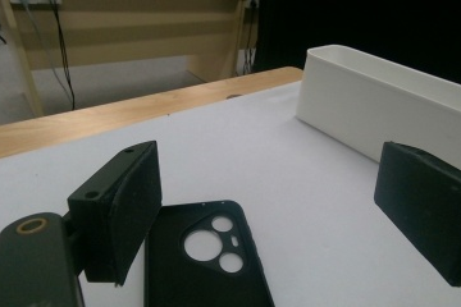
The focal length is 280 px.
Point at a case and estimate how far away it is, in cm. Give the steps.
Position in the image: (204, 262)
Edges: (146, 253), (256, 253)
Span in the image = 256 - 146 = 110 px
True span: about 8.0 cm
Depth = focal length * true span / span in the image = 280 * 8.0 / 110 = 20.4 cm
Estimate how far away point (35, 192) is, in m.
0.232
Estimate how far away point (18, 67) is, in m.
1.309
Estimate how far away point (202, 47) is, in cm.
163.2
